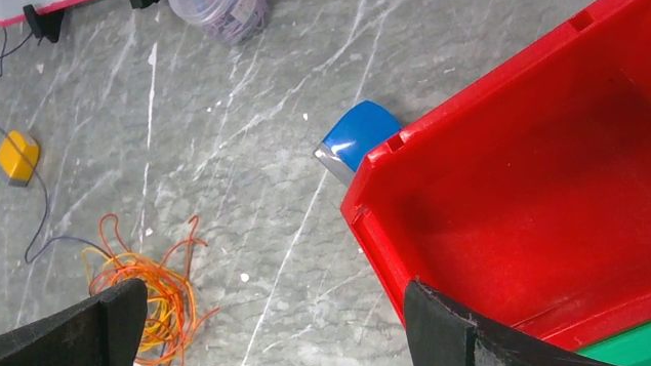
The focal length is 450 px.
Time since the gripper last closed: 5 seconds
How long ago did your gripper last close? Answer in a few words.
5 seconds ago
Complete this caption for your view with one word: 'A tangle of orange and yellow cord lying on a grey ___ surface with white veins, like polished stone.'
marbled
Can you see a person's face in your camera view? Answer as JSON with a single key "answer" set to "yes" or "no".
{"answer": "no"}
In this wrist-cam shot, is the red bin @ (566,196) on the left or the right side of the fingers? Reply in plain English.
Right, no doubt.
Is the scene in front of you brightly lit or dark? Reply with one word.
Bright
